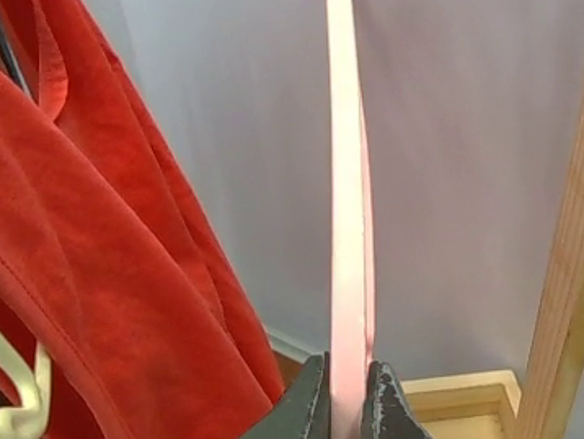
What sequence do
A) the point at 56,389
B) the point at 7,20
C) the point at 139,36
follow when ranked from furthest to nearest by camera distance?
the point at 139,36 > the point at 7,20 > the point at 56,389

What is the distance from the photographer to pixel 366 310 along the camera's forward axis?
0.13 meters

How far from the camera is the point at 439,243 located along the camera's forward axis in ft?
1.82

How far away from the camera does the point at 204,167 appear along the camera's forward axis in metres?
0.72

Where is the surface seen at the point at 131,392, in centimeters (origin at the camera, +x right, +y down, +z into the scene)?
(-6.2, 6.8, 25.4)

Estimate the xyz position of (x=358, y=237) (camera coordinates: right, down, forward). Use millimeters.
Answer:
(14, 4, 131)

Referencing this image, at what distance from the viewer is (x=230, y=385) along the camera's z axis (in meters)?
0.30

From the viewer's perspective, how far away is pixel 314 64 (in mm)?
547

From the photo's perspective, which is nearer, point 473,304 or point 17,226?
point 17,226

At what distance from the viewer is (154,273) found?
0.863 feet

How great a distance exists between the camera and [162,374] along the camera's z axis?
27.0 centimetres

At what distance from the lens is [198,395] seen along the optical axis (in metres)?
0.29

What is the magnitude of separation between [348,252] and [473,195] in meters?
0.40

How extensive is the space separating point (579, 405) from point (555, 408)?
176 mm

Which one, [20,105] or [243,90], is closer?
[20,105]

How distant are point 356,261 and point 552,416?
0.34 metres

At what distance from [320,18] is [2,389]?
393 mm

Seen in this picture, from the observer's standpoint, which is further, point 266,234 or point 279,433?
point 266,234

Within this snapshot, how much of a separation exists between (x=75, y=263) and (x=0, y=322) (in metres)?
0.04

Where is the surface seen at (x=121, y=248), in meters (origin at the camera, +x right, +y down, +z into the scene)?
(-0.063, 0.012, 0.250)

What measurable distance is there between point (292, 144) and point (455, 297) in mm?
210

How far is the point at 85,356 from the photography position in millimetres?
223

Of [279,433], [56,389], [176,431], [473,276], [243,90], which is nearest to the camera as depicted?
[279,433]
